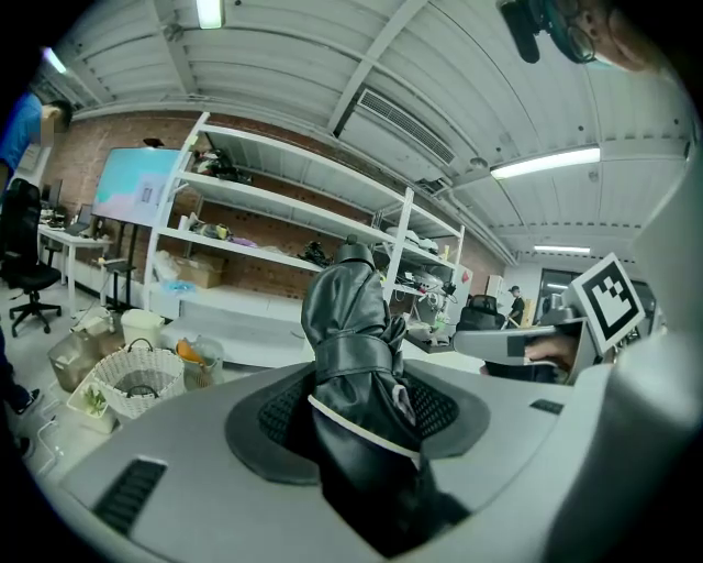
Question: Which is the far one, pixel column 462, row 304 or pixel column 222, row 329?
Answer: Pixel column 462, row 304

Question: Checking: how far is pixel column 421, row 282 from my camera right now? Roughly is fine. Say it as you would aloud.
Answer: One hundred eighty-eight centimetres

Question: Compute the depth of pixel column 302, row 145 in camera coordinates. Roughly is fine. Say it as you would aloud.
Answer: One hundred sixty-one centimetres

Question: in the picture how much farther away pixel column 472, row 250 is than pixel column 260, row 315
Roughly is fine. Say it as you would aloud.
Answer: Two hundred centimetres

Question: the camera and pixel column 258, row 299 more than 300 centimetres apart? (Y/N)
Answer: N

Question: How long would a straight line from pixel column 472, row 250 to pixel column 421, row 282 be? Roughly is fine. Say it as you would aloud.
Answer: Two hundred twenty-seven centimetres

